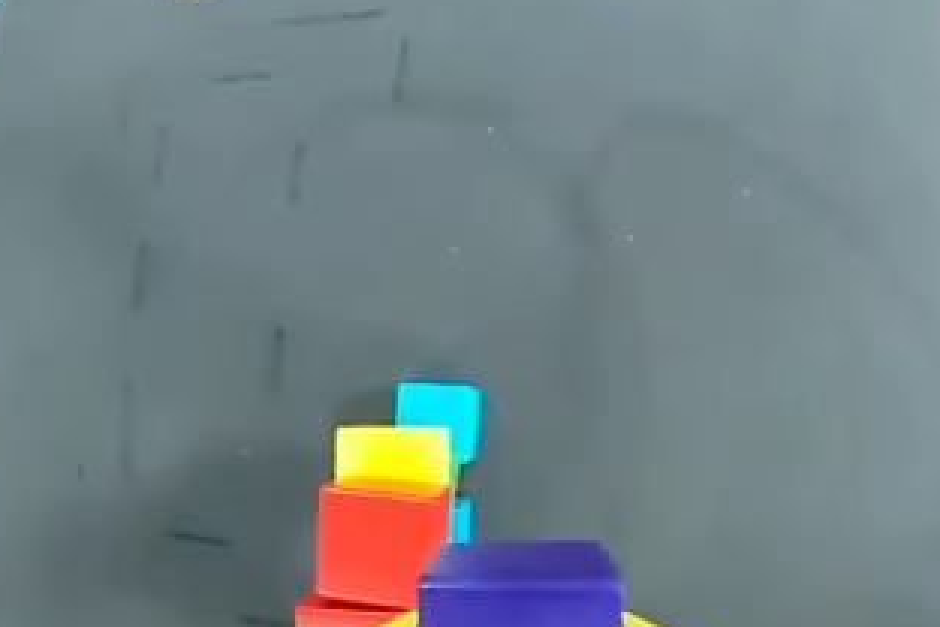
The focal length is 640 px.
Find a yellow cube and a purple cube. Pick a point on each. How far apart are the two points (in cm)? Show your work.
Yellow cube: at (372, 456), depth ≈ 18.4 cm
Purple cube: at (519, 616), depth ≈ 9.1 cm
Gap in the image plane ≈ 4.5 cm
Depth gap = 18.4 - 9.1 = 9.3 cm
Distance = √(gap in the image plane² + depth gap²) = √(4.5² + 9.3²) = 10.3 cm
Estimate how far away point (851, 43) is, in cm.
28.0
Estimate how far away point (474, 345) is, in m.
0.274
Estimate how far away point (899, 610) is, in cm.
26.6
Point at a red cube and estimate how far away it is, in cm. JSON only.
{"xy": [323, 622], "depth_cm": 15.3}
